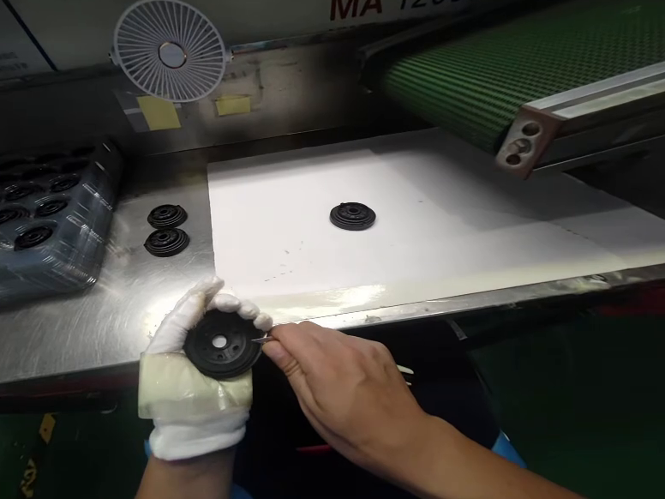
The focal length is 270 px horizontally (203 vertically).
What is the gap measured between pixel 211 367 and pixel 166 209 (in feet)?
1.03

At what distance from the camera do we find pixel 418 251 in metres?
0.38

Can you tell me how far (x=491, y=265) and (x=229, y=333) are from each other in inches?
12.36

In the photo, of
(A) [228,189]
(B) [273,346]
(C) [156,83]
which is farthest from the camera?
(A) [228,189]

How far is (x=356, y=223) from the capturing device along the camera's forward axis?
39.9 centimetres

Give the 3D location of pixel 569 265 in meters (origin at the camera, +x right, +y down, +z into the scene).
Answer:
(0.254, 0.019, 0.394)

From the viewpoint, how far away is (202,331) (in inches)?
8.42

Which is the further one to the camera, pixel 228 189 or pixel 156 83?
pixel 228 189

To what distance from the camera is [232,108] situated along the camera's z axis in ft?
1.62

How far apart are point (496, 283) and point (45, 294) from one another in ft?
1.77

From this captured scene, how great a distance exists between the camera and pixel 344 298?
328 mm

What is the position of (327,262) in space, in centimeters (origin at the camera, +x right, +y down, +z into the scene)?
(-0.8, 2.2, 35.8)

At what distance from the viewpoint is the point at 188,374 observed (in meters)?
0.17

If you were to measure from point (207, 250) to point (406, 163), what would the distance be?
1.365ft

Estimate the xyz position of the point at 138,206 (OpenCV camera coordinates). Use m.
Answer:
(-0.349, -0.100, 0.411)

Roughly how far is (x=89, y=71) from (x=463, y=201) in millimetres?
749

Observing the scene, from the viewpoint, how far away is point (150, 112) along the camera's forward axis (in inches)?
17.08

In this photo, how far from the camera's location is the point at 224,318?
0.750ft

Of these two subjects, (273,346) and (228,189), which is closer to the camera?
(273,346)

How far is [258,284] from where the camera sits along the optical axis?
32.6 cm

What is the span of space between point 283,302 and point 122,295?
20.4cm

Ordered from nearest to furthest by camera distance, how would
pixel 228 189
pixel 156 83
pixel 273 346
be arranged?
pixel 273 346 < pixel 156 83 < pixel 228 189
